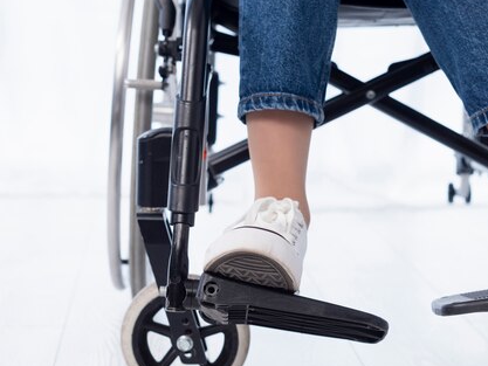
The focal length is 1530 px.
I'd like to know the distance between the rolled jeans cuff @ (280, 105) and the black metal frame tube @ (187, 142). I need it in metres. Just the number. 0.13
How far does the rolled jeans cuff @ (280, 105) extend at its longest, in metres? Just the number. 0.11
Depth reading at the rolled jeans cuff @ (280, 105), in metres? Just the number. 2.03
